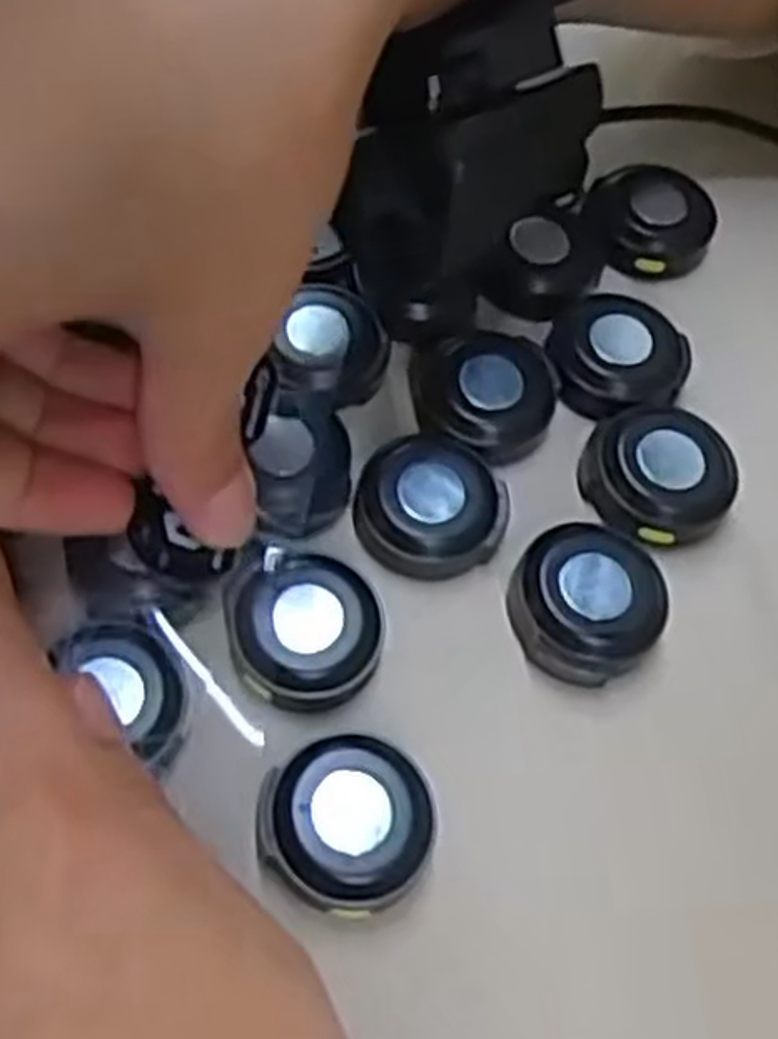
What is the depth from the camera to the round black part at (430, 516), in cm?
23.6
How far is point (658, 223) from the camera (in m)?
0.274
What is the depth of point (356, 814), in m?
0.197
